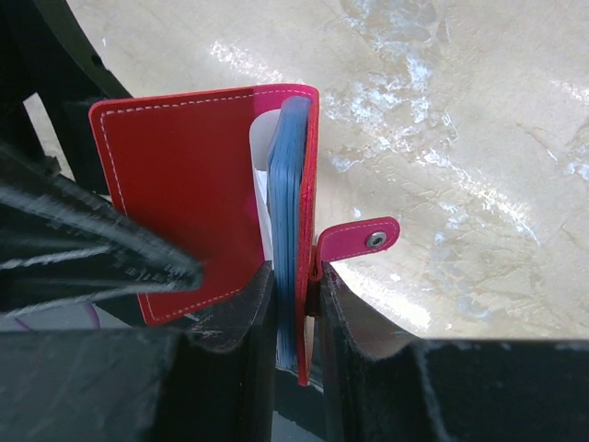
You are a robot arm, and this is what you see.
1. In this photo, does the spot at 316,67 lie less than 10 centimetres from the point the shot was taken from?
no
